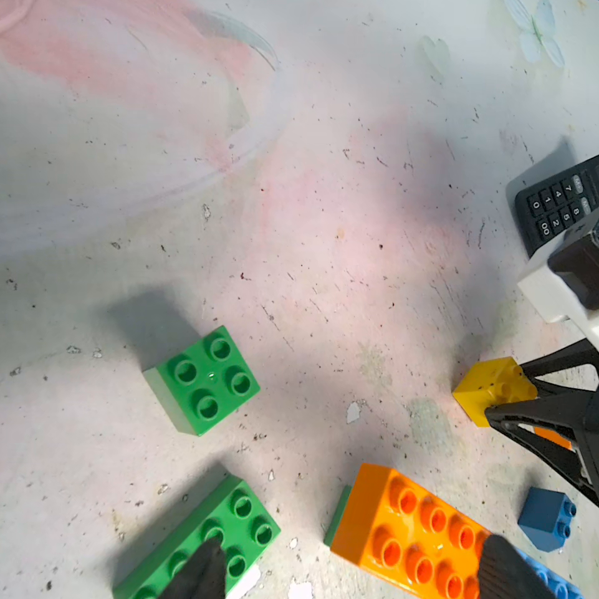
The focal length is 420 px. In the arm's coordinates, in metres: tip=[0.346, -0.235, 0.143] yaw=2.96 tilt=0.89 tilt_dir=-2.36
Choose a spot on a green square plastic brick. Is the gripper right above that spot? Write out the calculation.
Green square plastic brick: at (205, 381)
Where the gripper would land: (195, 473)
Gap right in the picture: about -0.009 m (as if seen from straight overhead; perspective puts the point's pixel right of the landing spot)
Gap up in the picture: about 0.038 m
Picture right, in the arm's axes = (cos(yaw), sin(yaw)) = (cos(2.96), sin(2.96)) = (-0.984, 0.181)
Picture up, in the arm's axes = (-sin(yaw), cos(yaw)) = (-0.181, -0.984)
Move = gap right * picture right + gap up * picture up = -0.009 * (-0.984, 0.181) + 0.038 * (-0.181, -0.984) = (0.002, -0.039) m
Goal = tip + move = (0.346, -0.235) + (0.002, -0.039) = (0.348, -0.274) m
Length of the move = sqrt(0.002^2 + (-0.039)^2) = 0.039 m
Lined up (within 0.02 m)? 0.039 >= 0.02, so no
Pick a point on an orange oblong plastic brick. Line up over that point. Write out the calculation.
Orange oblong plastic brick: at (411, 537)
Where the gripper would land: (195, 473)
Gap right in the picture: about 0.047 m
Gap up in the picture: about -0.013 m
Picture right, in the arm's axes = (cos(yaw), sin(yaw)) = (cos(2.96), sin(2.96)) = (-0.984, 0.181)
Picture up, in the arm's axes = (-sin(yaw), cos(yaw)) = (-0.181, -0.984)
Move = gap right * picture right + gap up * picture up = 0.047 * (-0.984, 0.181) + (-0.013) * (-0.181, -0.984) = (-0.044, 0.021) m
Goal = tip + move = (0.346, -0.235) + (-0.044, 0.021) = (0.302, -0.214) m
Length of the move = sqrt((-0.044)^2 + 0.021^2) = 0.049 m
Lined up before moving (within 0.02 m)? 0.049 >= 0.02, so no
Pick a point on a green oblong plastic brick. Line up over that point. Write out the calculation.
Green oblong plastic brick: at (206, 527)
Where the gripper would land: (195, 473)
Gap right in the picture: about 0.001 m
Gap up in the picture: about -0.018 m
Picture right, in the arm's axes = (cos(yaw), sin(yaw)) = (cos(2.96), sin(2.96)) = (-0.984, 0.181)
Picture up, in the arm's axes = (-sin(yaw), cos(yaw)) = (-0.181, -0.984)
Move = gap right * picture right + gap up * picture up = 0.001 * (-0.984, 0.181) + (-0.018) * (-0.181, -0.984) = (0.002, 0.018) m
Goal = tip + move = (0.346, -0.235) + (0.002, 0.018) = (0.348, -0.217) m
Length of the move = sqrt(0.002^2 + 0.018^2) = 0.018 m
Lined up before moving (within 0.02 m)? 0.018 < 0.02, so yes
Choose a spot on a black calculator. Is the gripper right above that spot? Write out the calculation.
Black calculator: at (570, 197)
Where the gripper would land: (195, 473)
Gap right in the picture: about 0.322 m
Gap up in the picture: about 0.210 m
Picture right, in the arm's axes = (cos(yaw), sin(yaw)) = (cos(2.96), sin(2.96)) = (-0.984, 0.181)
Picture up, in the arm's axes = (-sin(yaw), cos(yaw)) = (-0.181, -0.984)
Move = gap right * picture right + gap up * picture up = 0.322 * (-0.984, 0.181) + 0.210 * (-0.181, -0.984) = (-0.355, -0.148) m
Goal = tip + move = (0.346, -0.235) + (-0.355, -0.148) = (-0.009, -0.383) m
Length of the move = sqrt((-0.355)^2 + (-0.148)^2) = 0.385 m
Lined up (within 0.02 m)? 0.385 >= 0.02, so no
